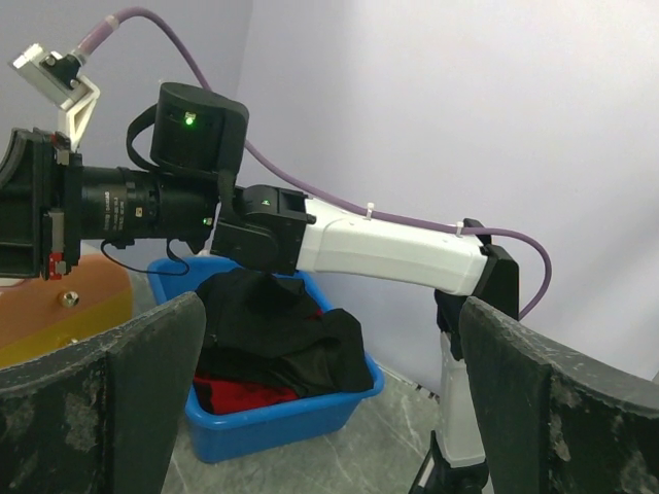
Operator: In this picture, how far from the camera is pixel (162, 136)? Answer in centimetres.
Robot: 34.0 centimetres
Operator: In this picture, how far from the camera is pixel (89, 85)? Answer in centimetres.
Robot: 31.6 centimetres
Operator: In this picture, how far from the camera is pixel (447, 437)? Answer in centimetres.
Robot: 53.8 centimetres
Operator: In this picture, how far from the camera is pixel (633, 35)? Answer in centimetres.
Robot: 63.5 centimetres
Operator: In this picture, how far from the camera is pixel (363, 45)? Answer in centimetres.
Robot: 83.4 centimetres
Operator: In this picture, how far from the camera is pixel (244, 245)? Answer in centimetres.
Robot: 37.3 centimetres
